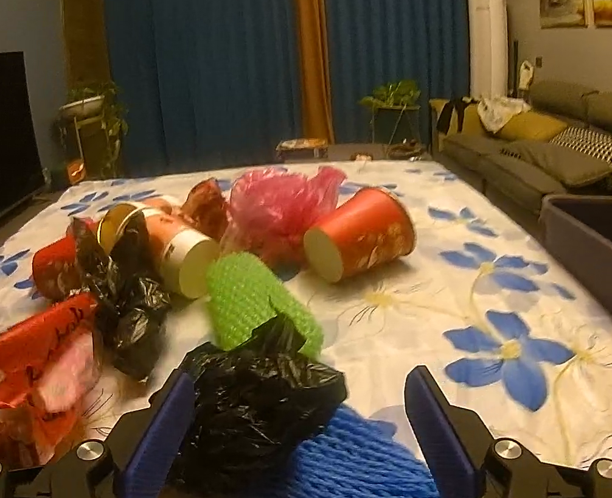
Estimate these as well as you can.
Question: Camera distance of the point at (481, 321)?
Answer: ~0.9 feet

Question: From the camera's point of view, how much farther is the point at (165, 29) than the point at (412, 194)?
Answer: ~7.3 feet

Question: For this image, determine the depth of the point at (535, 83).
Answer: ~7.9 feet

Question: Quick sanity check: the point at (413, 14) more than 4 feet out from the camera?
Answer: yes

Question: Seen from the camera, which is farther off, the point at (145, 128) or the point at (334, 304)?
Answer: the point at (145, 128)

